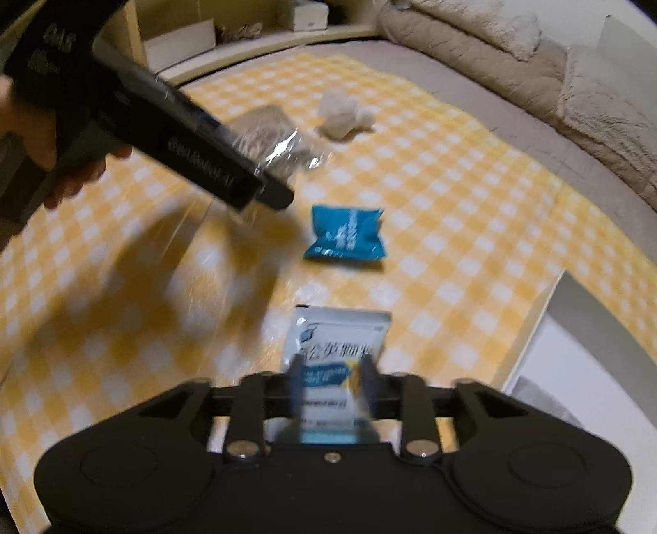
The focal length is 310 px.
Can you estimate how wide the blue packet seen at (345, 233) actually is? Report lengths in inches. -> A grasp on the blue packet seen at (345, 233) requires a jaw opening of about 2.2 in.
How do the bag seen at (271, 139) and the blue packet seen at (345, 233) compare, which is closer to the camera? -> Of the bag seen at (271, 139) and the blue packet seen at (345, 233), the camera is closer to the bag.
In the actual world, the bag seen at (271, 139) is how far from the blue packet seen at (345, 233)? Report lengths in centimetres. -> A string stretched from the bag seen at (271, 139) to the blue packet seen at (345, 233) would measure 9.8 cm.
